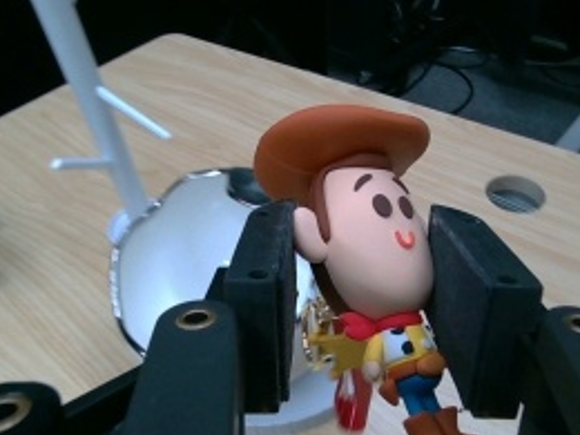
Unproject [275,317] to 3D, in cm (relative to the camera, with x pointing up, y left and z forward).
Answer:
(-1.6, 0.2, 7.6)

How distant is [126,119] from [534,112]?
1.415 metres

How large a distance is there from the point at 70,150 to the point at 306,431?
39.4cm

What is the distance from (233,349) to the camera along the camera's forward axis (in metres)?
0.064

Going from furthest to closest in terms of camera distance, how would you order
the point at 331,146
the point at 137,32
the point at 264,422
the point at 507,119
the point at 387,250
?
the point at 507,119 → the point at 137,32 → the point at 264,422 → the point at 331,146 → the point at 387,250

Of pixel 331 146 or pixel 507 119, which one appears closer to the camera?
pixel 331 146

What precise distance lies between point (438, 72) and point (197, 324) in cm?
188.7

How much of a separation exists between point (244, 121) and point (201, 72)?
0.437ft

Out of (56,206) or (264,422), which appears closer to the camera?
(264,422)

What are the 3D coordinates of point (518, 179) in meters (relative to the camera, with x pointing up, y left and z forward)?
(0.034, -0.205, 0.421)

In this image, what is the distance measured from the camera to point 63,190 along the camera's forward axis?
47.9 centimetres

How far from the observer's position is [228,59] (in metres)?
0.638

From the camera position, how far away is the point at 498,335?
0.243ft

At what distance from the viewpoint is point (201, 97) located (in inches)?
22.61

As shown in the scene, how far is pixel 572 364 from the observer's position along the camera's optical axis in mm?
58

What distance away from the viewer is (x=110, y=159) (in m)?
0.352

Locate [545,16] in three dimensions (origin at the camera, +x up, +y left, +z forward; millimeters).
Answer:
(784, -997, 1833)

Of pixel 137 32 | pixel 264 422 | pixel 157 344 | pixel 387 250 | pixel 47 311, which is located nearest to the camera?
pixel 157 344

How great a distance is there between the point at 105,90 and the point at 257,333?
287 millimetres

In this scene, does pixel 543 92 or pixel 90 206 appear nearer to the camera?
pixel 90 206

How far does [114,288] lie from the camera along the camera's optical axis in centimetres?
28.0

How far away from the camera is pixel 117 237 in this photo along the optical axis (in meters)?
0.405

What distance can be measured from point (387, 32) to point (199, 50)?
1106 millimetres
